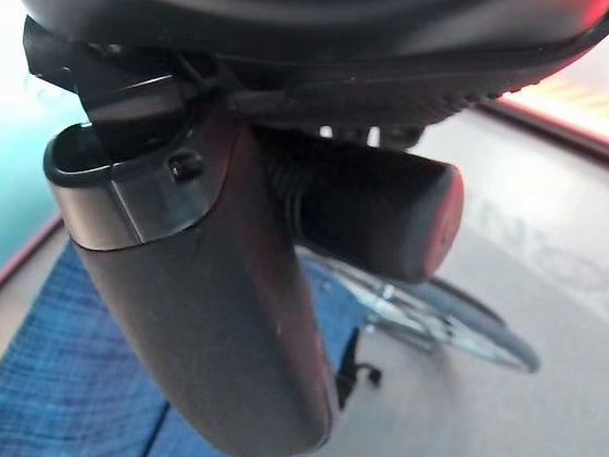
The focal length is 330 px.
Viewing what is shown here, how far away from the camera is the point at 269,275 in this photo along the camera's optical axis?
70 mm

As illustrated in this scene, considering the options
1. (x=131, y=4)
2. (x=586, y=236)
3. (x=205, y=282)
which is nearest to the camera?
(x=131, y=4)

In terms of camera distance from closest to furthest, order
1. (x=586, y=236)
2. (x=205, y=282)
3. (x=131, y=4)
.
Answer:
(x=131, y=4)
(x=205, y=282)
(x=586, y=236)

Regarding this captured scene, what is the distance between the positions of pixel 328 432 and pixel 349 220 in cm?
6.0

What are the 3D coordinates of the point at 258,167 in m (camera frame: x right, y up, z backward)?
(-0.010, 0.013, -0.070)

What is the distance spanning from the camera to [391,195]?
75 millimetres

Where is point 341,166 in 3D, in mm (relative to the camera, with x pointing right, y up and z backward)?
(9, 15, -79)

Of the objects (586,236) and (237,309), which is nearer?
(237,309)

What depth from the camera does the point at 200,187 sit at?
0.057 metres

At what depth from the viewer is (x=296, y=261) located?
0.080 meters

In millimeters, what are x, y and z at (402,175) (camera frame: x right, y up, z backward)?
(23, 13, -76)

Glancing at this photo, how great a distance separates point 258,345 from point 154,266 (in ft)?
0.092

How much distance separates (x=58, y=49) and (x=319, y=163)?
0.052 m

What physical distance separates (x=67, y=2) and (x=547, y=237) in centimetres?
79.1

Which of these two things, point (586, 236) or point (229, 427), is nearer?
point (229, 427)

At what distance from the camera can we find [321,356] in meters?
0.087

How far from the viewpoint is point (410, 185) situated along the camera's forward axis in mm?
74

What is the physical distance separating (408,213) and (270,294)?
3.6 cm

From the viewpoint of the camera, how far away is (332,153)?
0.081 metres

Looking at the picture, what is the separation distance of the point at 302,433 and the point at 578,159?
84.7cm

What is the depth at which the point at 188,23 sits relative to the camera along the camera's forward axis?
0.046 metres

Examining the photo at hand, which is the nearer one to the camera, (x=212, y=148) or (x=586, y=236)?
(x=212, y=148)

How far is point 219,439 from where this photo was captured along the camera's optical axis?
0.081 meters
